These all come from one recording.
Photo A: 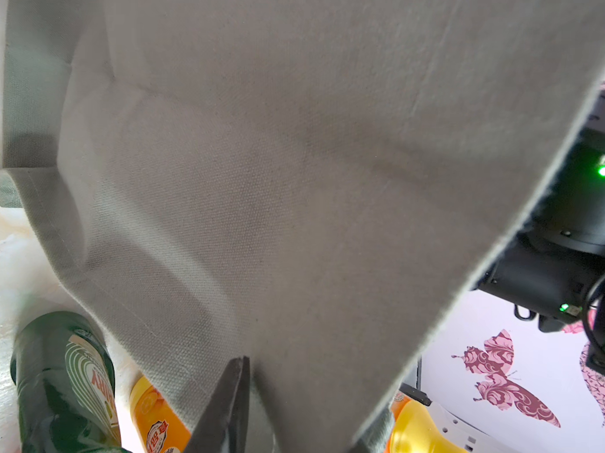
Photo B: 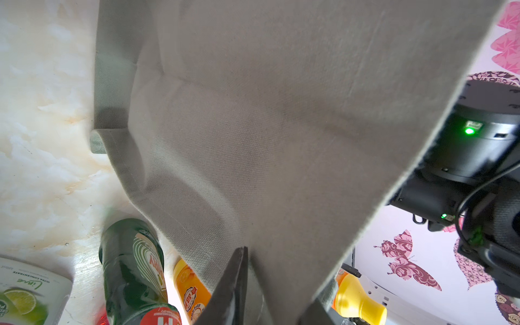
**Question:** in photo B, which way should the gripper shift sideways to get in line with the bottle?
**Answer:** Left.

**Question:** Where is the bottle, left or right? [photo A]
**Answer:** Left.

